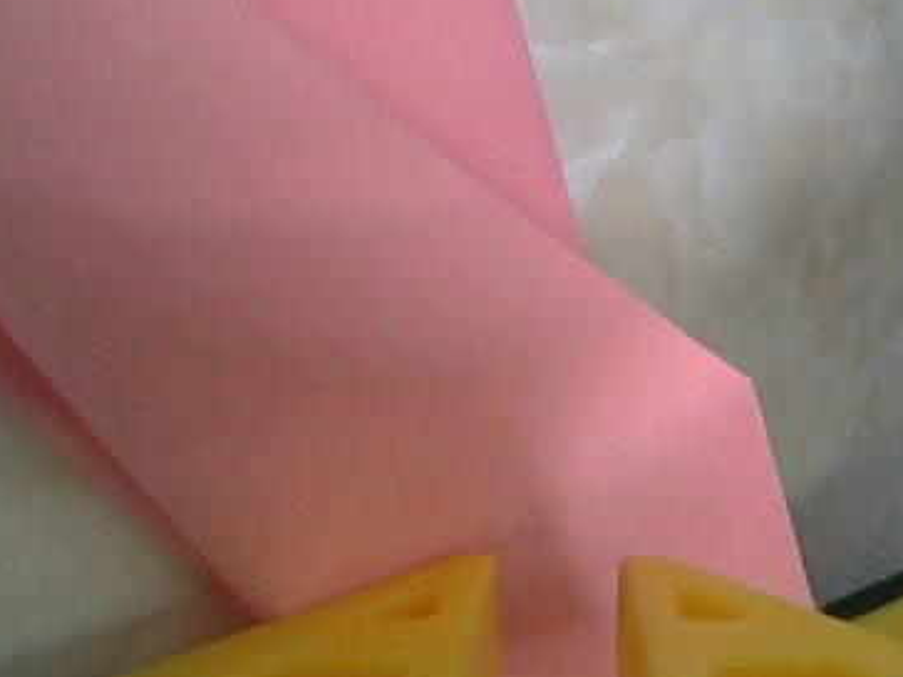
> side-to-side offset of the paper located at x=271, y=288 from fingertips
Left 23 mm.
